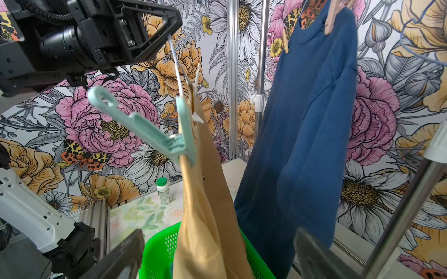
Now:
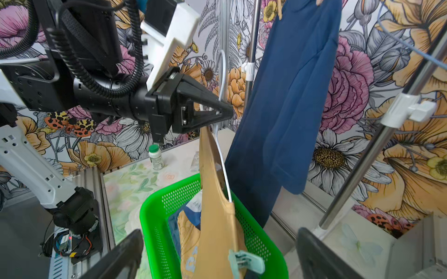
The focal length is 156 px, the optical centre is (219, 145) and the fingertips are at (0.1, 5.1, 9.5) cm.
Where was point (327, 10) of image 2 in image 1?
[339, 38]
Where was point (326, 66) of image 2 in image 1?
[345, 95]
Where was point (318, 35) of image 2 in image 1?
[331, 64]
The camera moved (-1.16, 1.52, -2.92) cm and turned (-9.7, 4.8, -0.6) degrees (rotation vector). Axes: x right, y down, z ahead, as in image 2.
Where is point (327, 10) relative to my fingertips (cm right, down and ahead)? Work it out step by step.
Same point in image 1: (339, 38)
Lens distortion: small
Without the rotation = (339, 38) rotated by (9.7, -4.8, 0.6) degrees = (336, 4)
Disparity in x = 336 − 327 = 9 px, too small to triangulate
Depth ≈ 18.3 cm
Right of the camera ≈ 12.6 cm
Down from the camera ≈ -14.8 cm
From the fingertips = (right, down, depth) − fingertips = (12.6, -14.8, 18.3) − (0.1, 5.1, 9.5) = (12.5, -19.9, 8.8) cm
Would closing now pinch that exact spot? no
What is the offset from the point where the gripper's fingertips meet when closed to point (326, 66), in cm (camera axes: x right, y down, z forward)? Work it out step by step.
Same point in image 1: (345, 95)
Lens distortion: small
Without the rotation = (345, 95) rotated by (9.7, -4.8, 0.6) degrees = (333, 70)
Disparity in x = 333 − 326 = 7 px, too small to triangulate
Depth ≈ 19.4 cm
Right of the camera ≈ 13.2 cm
Down from the camera ≈ -9.2 cm
From the fingertips = (right, down, depth) − fingertips = (13.2, -9.2, 19.4) − (0.1, 5.1, 9.5) = (13.1, -14.3, 9.9) cm
Would closing now pinch that exact spot? no
